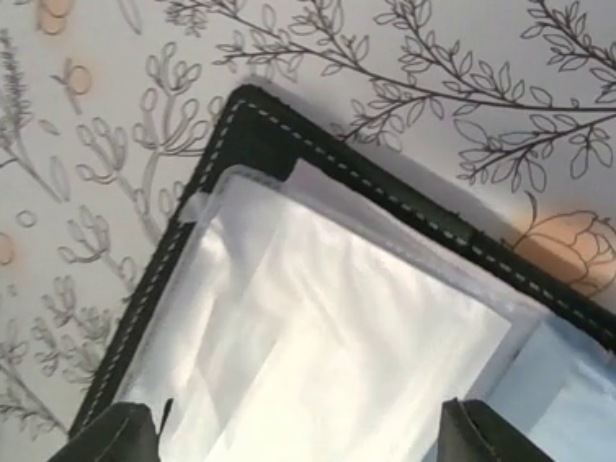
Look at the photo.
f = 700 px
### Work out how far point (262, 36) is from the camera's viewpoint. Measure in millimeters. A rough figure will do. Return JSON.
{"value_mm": 144}

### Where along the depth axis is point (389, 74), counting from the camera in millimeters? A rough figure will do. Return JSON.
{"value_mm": 135}

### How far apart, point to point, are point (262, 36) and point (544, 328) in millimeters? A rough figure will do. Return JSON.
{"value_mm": 80}

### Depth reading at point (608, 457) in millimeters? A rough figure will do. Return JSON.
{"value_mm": 120}

